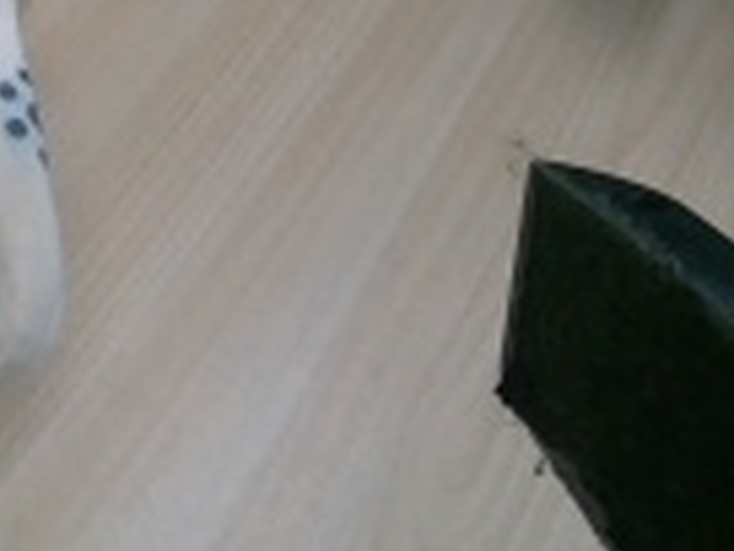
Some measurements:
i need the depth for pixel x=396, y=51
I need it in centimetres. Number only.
27.3

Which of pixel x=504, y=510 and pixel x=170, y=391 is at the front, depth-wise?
pixel x=170, y=391

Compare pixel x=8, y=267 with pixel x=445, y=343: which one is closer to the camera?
pixel x=8, y=267

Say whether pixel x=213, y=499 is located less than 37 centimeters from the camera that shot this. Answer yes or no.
Yes.

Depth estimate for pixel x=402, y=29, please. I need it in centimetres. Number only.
27.8

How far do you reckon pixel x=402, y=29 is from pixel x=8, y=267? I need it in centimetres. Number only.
14.5

